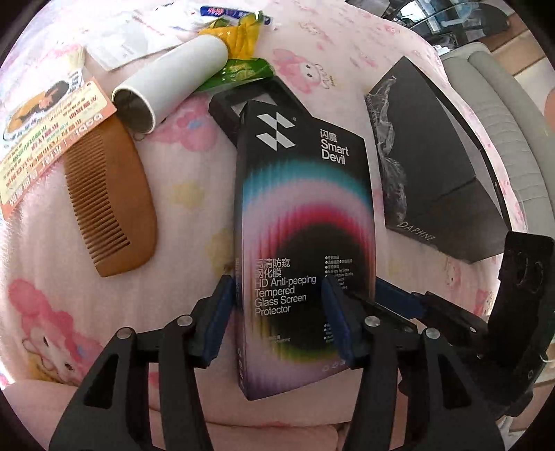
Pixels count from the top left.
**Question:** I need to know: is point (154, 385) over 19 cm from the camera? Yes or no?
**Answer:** No

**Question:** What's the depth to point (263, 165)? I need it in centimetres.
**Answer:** 11.8 cm

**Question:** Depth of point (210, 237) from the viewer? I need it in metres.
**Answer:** 0.118 m

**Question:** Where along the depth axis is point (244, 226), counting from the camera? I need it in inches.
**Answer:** 4.3 in

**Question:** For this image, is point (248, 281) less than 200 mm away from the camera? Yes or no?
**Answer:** Yes

